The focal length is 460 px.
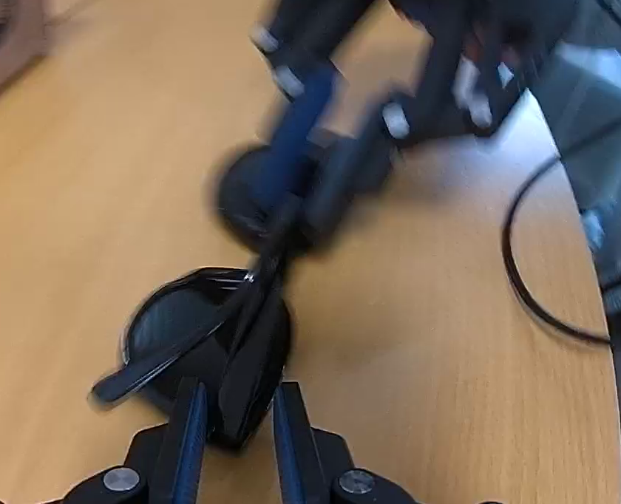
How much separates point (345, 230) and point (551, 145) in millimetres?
183

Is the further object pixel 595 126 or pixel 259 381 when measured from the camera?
pixel 595 126

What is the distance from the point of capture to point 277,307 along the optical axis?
0.140 m

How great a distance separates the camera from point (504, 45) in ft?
0.430

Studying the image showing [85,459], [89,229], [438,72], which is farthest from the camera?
[89,229]

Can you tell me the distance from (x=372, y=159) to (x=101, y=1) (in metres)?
0.331

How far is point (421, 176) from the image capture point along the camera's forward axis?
22.0 cm

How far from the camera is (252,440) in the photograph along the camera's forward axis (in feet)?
0.416

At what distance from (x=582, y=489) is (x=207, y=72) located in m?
0.287

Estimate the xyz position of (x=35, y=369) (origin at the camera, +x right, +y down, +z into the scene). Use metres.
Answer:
(-0.091, 0.039, 0.128)

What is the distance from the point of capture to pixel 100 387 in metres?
0.114

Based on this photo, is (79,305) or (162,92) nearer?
(79,305)

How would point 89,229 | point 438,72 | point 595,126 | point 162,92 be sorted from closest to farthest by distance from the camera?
point 438,72
point 89,229
point 162,92
point 595,126

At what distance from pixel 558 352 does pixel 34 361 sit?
20.1cm

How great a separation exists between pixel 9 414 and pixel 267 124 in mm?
181

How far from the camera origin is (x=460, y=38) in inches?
5.40

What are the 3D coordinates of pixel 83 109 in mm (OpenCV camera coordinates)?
(-123, -82, 221)

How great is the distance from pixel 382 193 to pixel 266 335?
105 millimetres

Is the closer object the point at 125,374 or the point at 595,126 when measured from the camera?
the point at 125,374

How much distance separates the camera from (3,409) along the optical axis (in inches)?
4.59

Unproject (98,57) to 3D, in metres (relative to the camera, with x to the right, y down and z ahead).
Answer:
(-0.136, -0.133, 0.260)

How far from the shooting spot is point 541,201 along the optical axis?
0.228 m

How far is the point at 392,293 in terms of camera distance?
0.171 meters
